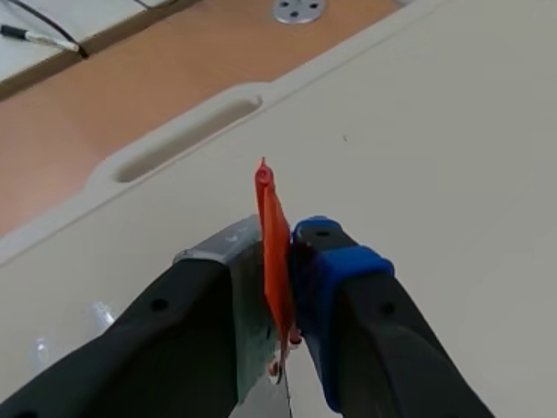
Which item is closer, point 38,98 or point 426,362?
point 426,362

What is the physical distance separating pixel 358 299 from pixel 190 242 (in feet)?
0.781

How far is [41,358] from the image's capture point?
29.5 centimetres

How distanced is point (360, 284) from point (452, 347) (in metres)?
0.184

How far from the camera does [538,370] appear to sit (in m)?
0.246

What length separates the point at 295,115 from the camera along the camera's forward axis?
0.368 metres

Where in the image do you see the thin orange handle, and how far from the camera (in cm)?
[275,254], 11.1 cm

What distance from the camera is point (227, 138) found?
1.199 ft

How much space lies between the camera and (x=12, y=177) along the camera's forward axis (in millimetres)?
704

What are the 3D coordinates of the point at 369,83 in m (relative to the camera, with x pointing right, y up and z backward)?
(0.058, 0.080, -0.375)

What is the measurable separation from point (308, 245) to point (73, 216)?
0.863 ft

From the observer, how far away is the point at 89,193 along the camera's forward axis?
35.5cm

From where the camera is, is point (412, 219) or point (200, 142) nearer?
point (412, 219)

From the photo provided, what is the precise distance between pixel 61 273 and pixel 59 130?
45.8cm

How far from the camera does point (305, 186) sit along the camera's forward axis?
0.334 meters

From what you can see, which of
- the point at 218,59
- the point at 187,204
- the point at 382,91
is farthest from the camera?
the point at 218,59

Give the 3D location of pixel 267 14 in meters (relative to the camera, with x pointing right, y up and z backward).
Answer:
(-0.013, 0.266, -0.823)

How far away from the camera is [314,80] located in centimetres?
38.5
